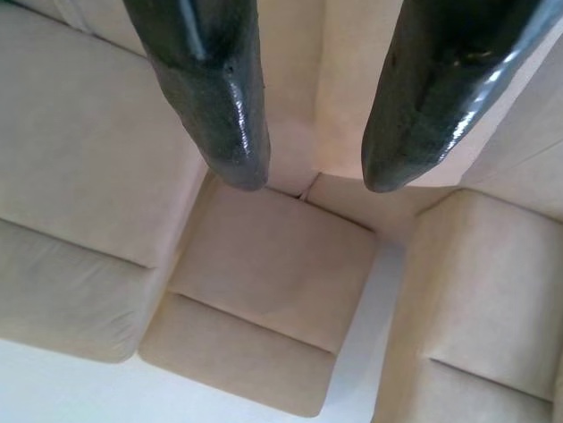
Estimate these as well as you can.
Give me the range from the camera to the spot at <537, 221>.
[A] 21.0 in
[B] 13.2 in
[C] 52.7 in
[D] 33.2 in
Answer:
[D] 33.2 in
Say the depth of the spot at <491, 258>.
[A] 32.1 in
[B] 15.2 in
Answer:
[A] 32.1 in
Out of the spot at <117, 234> and the spot at <553, 100>, which one is the farther away?
[A] the spot at <117, 234>
[B] the spot at <553, 100>
Answer:
[A] the spot at <117, 234>
how far is it the spot at <491, 258> to the spot at <117, 234>
[A] 66.6 in
[B] 31.9 in
Answer:
[B] 31.9 in
What distance separates the spot at <197, 345> from the camera?
[A] 40.9 in
[B] 93.6 in
[C] 61.8 in
Answer:
[A] 40.9 in
Is the spot at <505, 312> or the spot at <174, 338> the nearer one?
[A] the spot at <505, 312>
[B] the spot at <174, 338>
Answer:
[A] the spot at <505, 312>
